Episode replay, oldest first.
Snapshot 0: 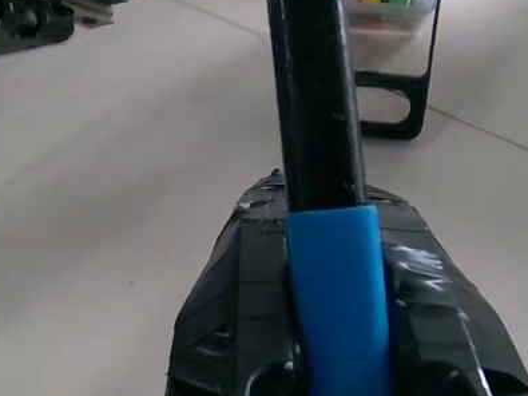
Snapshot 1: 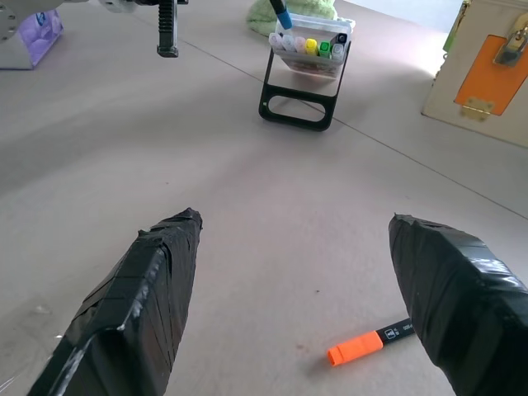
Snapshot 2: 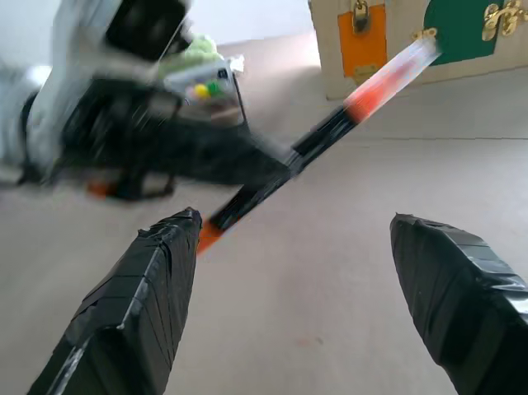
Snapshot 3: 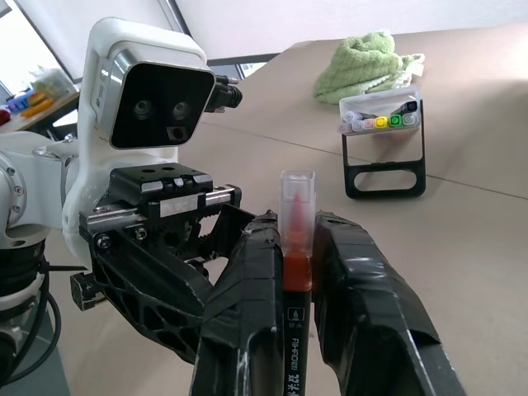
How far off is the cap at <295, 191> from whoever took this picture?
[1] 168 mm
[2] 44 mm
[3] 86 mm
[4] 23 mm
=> [3] 86 mm
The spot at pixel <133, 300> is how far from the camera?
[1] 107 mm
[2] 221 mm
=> [1] 107 mm
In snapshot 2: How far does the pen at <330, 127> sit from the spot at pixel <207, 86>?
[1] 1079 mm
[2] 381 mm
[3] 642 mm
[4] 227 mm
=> [4] 227 mm
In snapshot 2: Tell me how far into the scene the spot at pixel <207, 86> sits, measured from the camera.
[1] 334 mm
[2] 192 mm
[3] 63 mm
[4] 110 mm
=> [1] 334 mm
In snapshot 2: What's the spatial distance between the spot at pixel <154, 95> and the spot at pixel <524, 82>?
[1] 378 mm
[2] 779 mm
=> [1] 378 mm
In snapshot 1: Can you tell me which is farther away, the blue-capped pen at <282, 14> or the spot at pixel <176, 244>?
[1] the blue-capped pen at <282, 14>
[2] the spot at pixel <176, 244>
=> [1] the blue-capped pen at <282, 14>
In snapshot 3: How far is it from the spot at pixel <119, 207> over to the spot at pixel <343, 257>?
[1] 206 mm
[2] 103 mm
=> [2] 103 mm
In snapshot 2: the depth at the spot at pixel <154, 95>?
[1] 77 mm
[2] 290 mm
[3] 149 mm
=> [3] 149 mm
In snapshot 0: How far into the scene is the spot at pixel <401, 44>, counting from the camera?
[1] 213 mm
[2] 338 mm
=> [2] 338 mm
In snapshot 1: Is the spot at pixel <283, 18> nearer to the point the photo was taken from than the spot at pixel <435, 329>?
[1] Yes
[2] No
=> [2] No
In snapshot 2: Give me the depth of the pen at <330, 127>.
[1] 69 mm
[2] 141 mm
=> [2] 141 mm
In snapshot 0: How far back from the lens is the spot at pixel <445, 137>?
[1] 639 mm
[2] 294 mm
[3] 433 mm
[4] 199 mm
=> [2] 294 mm
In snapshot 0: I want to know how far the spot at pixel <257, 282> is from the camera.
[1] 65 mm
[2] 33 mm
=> [1] 65 mm
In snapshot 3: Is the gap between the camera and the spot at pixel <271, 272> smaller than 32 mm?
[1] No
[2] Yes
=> [1] No
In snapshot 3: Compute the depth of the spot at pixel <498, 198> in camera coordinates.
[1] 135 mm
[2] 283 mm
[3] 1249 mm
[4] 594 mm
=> [2] 283 mm
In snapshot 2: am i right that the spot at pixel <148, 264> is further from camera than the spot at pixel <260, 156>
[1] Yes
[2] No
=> [2] No
